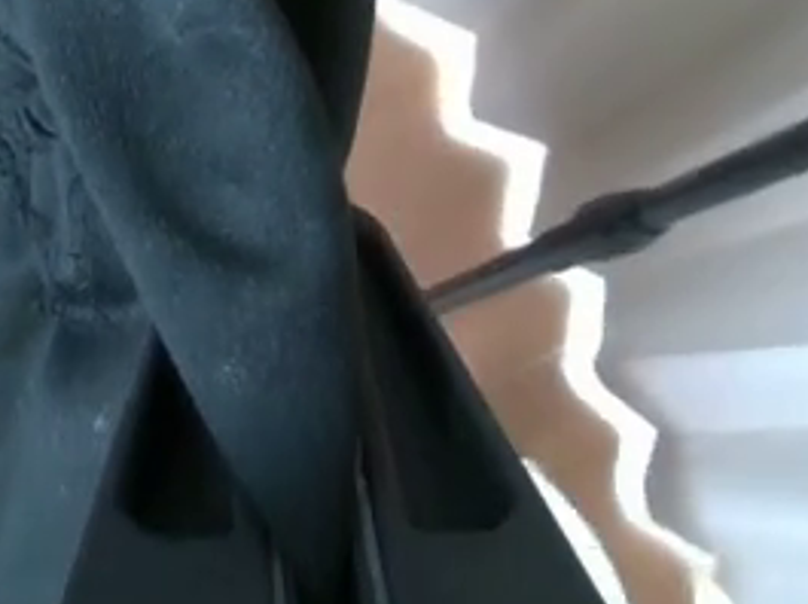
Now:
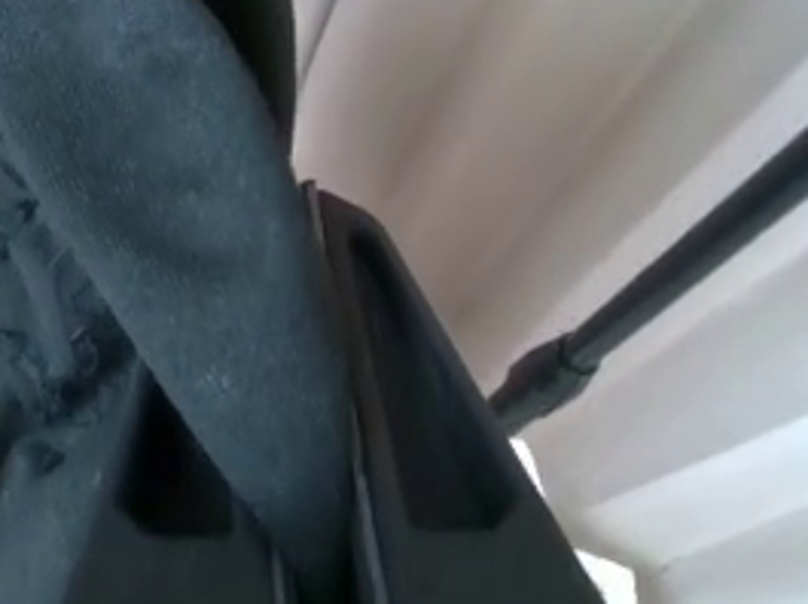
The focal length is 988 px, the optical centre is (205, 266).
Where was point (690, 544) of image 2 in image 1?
[717, 423]
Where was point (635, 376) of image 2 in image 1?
[725, 250]
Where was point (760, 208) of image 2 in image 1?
out of view
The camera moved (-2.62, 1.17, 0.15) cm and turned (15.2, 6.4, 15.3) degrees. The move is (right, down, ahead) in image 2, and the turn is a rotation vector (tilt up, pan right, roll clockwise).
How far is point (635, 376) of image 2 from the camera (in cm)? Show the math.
Same point in image 1: (725, 250)
Lens distortion: small
With the camera's turn undone = (725, 250) rotated by (-15.2, -6.4, -15.3) degrees = (610, 389)
Parallax in x = 610 - 635 = -25 px
Pixels from centre = 610 - 205 = 405 px
Depth = (focal length * move right - pixels from centre * move ahead) / parallax = (988 * (-2.62) - 405 * 0.15) / (-25) = (-2588.56 - 60.75) / (-25) = -2649.31 / (-25) = 106.0 cm
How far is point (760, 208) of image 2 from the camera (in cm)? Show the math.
Same point in image 1: out of view, so can't triangulate
Depth by eye ≈ 37.6 cm
